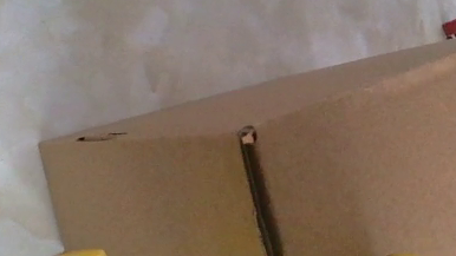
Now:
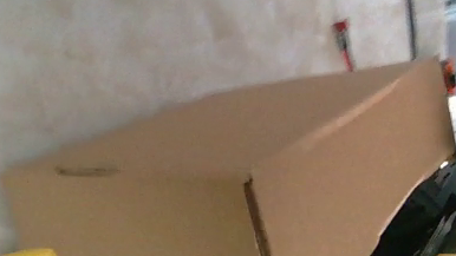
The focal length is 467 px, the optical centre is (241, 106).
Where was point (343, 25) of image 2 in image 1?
[454, 26]
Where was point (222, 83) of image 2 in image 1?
hidden
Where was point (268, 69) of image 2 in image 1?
hidden
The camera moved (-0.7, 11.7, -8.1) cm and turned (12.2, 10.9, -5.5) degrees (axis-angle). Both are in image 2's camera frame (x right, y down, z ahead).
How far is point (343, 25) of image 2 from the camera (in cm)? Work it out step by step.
Same point in image 1: (454, 26)
Lens distortion: small
Without the rotation = (454, 26) rotated by (-12.2, -10.9, 5.5) degrees = (354, 143)
Shift in y = 143 − 25 = 118 px
Pixels from centre = 143 − 106 = 37 px
Depth = (focal length × move down − pixels from centre × move ahead) / shift = (467 × 11.7 − 37 × (-8.1)) / 118 = (5463.9 − (-299.7)) / 118 = 5763.6 / 118 = 48.8 cm
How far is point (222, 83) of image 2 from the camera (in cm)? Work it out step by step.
Same point in image 1: hidden, so can't triangulate
Depth by eye ≈ 36.0 cm
